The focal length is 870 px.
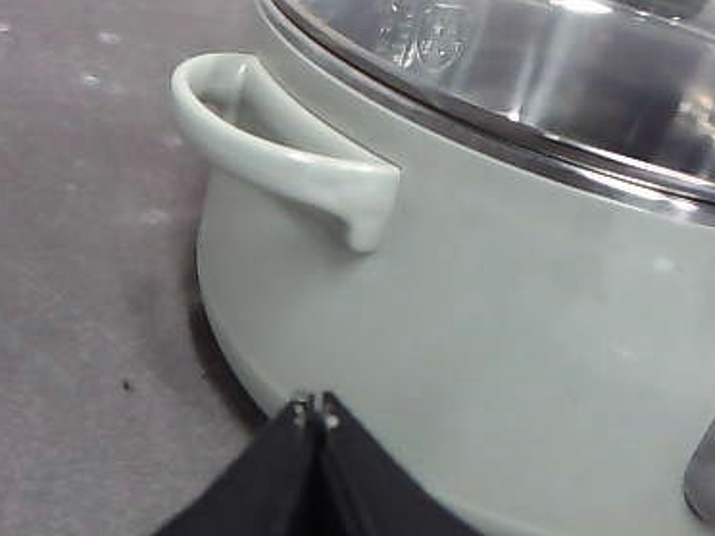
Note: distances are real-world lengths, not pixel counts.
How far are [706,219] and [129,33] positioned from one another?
1.529 feet

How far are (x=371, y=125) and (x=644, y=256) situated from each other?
0.230 feet

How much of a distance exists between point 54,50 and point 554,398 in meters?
0.42

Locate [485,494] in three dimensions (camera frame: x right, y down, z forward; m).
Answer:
(0.034, 0.060, 0.237)

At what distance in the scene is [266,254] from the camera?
25.5cm

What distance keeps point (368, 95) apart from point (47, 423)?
0.15 metres

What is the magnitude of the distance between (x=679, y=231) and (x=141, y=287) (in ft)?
0.73

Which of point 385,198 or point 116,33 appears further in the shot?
point 116,33

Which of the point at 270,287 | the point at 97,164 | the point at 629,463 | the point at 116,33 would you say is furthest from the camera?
the point at 116,33

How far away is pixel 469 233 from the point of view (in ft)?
0.68

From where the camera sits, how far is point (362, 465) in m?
0.10

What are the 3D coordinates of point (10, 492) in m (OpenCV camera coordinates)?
(-0.102, 0.066, 0.256)

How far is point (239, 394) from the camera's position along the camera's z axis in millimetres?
312

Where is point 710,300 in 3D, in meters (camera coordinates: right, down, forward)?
(0.079, 0.007, 0.200)

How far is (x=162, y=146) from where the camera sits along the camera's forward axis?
45.3 cm

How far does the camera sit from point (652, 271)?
198 millimetres

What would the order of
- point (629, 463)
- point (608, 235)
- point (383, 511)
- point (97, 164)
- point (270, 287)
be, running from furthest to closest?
point (97, 164) > point (270, 287) > point (629, 463) > point (608, 235) > point (383, 511)

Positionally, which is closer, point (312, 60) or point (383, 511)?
point (383, 511)

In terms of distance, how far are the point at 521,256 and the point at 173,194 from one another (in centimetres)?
24.7

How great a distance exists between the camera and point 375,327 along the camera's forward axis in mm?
231

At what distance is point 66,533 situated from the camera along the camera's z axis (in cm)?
24.9

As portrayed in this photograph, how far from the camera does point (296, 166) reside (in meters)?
0.21

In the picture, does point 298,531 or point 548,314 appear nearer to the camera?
point 298,531
